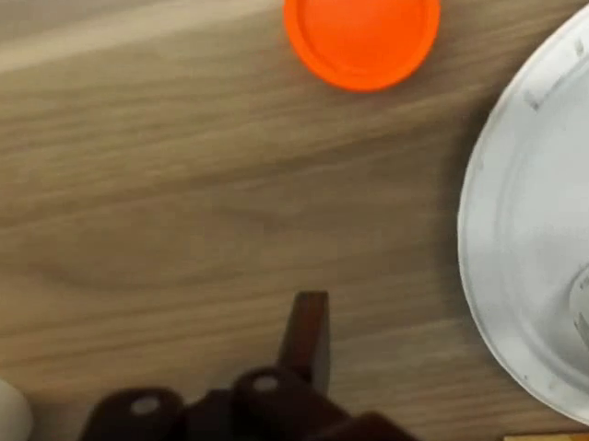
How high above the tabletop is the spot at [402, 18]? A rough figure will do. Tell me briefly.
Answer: The spot at [402, 18] is 54 mm above the tabletop.
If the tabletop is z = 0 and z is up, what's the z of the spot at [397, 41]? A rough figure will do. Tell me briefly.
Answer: Relative to the tabletop, the height of the spot at [397, 41] is 54 mm.
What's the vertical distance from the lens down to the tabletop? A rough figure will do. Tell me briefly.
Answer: The camera is 285 mm above the tabletop.
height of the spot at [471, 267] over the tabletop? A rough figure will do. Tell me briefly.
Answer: The spot at [471, 267] is 23 mm above the tabletop.
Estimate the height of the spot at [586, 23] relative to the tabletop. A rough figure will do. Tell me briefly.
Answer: Measured up from the tabletop, the spot at [586, 23] is at 21 mm.
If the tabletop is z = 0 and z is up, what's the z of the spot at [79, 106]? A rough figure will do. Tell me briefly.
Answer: The spot at [79, 106] is 0 mm above the tabletop.
